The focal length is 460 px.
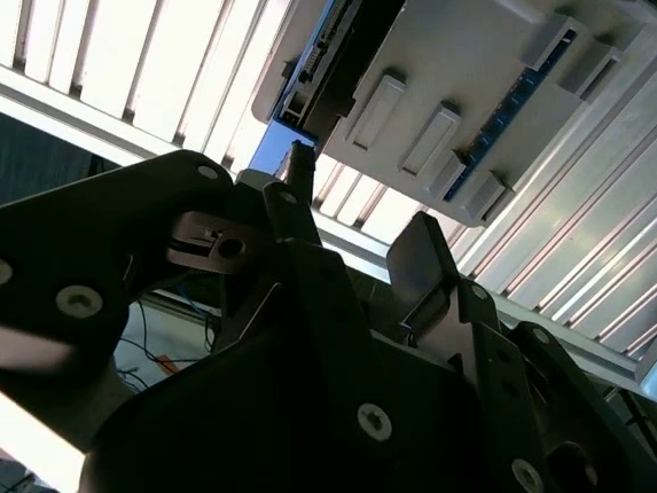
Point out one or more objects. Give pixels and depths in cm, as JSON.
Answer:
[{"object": "disk", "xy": [345, 42], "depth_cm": 16.4}]

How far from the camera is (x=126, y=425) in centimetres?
5.8

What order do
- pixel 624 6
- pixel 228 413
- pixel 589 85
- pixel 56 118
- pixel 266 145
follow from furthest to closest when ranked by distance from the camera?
pixel 56 118, pixel 589 85, pixel 624 6, pixel 266 145, pixel 228 413

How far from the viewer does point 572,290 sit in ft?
1.37

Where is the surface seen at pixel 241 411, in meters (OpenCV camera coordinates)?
(-0.013, 0.024, 0.066)

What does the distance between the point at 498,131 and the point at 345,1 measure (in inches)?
7.39

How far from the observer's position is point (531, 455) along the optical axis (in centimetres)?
7.4

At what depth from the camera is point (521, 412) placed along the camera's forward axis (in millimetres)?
82

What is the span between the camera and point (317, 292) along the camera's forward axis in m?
0.08

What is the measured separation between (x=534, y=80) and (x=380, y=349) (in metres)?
0.27

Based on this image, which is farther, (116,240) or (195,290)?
(195,290)

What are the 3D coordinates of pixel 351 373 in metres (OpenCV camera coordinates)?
(0.004, 0.020, 0.070)

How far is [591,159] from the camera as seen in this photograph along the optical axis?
1.145 feet

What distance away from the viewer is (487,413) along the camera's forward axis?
0.08m

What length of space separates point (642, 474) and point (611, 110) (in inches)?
12.46

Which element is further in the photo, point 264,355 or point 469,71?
point 469,71

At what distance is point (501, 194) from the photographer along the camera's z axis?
33.8 cm
